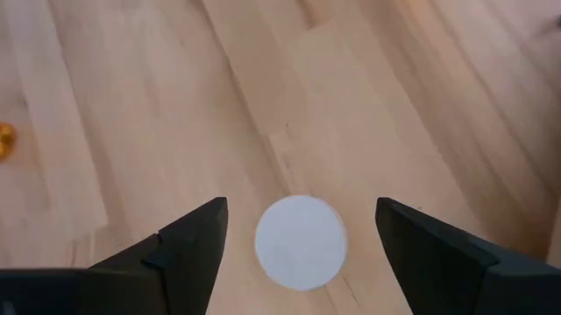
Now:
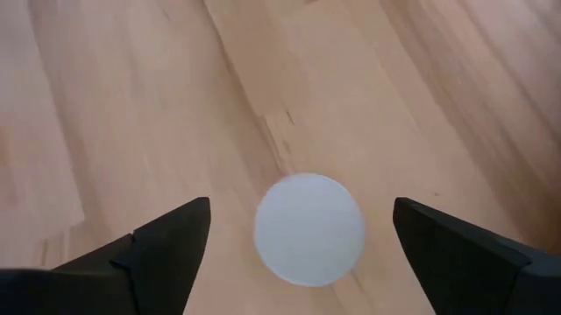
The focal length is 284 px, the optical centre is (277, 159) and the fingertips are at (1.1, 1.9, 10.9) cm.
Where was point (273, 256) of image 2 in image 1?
[271, 265]
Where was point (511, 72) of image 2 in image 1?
[491, 97]
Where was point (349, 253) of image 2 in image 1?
[333, 262]
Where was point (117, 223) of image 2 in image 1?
[137, 226]
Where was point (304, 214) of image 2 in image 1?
[298, 231]
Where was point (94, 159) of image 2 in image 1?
[116, 168]
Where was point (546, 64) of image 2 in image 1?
[524, 92]
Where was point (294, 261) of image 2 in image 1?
[289, 269]
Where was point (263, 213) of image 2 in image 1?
[263, 225]
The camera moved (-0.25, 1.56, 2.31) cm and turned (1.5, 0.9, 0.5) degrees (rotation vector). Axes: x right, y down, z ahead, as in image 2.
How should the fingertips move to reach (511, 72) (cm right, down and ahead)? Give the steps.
Match in image 1: (491, 97)
Lens distortion: small
Without the rotation = (491, 97) rotated by (-1.5, -0.9, -0.5) degrees = (482, 104)
Disparity in y = 104 - 72 = 32 px
Pixels from centre = 104 - 159 = -55 px
Depth = (focal length * move down - pixels from centre * move ahead) / disparity = (284 * 1.56 - (-55) * 2.31) / 32 = (443.04 - (-127.05)) / 32 = 570.09 / 32 = 17.8 cm
Right of the camera: about 14.9 cm
Down from the camera: about -5.5 cm
Offset = (right, down, depth) - fingertips = (14.9, -5.5, 17.8) - (1.1, 1.9, 10.9) = (13.8, -7.4, 6.9) cm
Between the fingers? no
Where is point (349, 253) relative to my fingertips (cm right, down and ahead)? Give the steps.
Match in image 1: (333, 262)
Lens distortion: small
Without the rotation = (333, 262) rotated by (-1.5, -0.9, -0.5) degrees = (330, 270)
Disparity in x = 330 - 349 = -19 px
Pixels from centre = 330 - 277 = 53 px
Depth = (focal length * move right - pixels from centre * move ahead) / disparity = (284 * (-0.25) - 53 * 2.31) / (-19) = (-71 - 122.43) / (-19) = -193.43 / (-19) = 10.2 cm
Right of the camera = (x - centre x) * depth / focal length = (349 - 277) * 10.2 / 284 = 2.6 cm
Down from the camera = (y - centre y) * depth / focal length = (253 - 159) * 10.2 / 284 = 3.4 cm
Offset = (right, down, depth) - fingertips = (2.6, 3.4, 10.2) - (1.1, 1.9, 10.9) = (1.5, 1.5, -0.7) cm
Between the fingers? maybe
